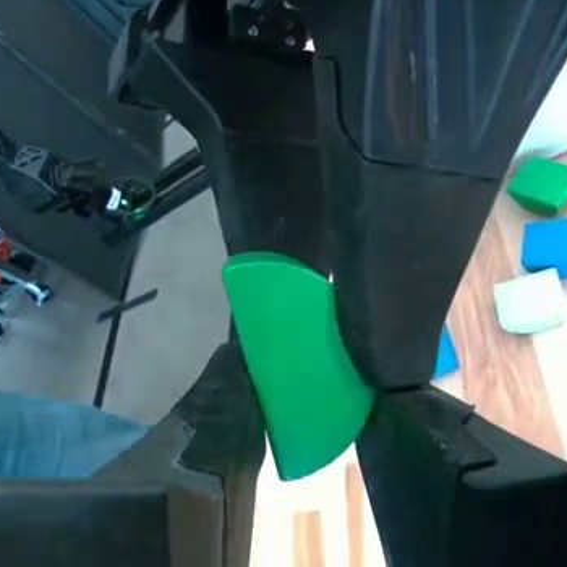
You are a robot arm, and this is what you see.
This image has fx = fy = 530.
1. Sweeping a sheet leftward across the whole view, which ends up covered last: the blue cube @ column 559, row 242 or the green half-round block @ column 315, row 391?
the green half-round block
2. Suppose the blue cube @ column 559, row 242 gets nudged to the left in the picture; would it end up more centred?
yes
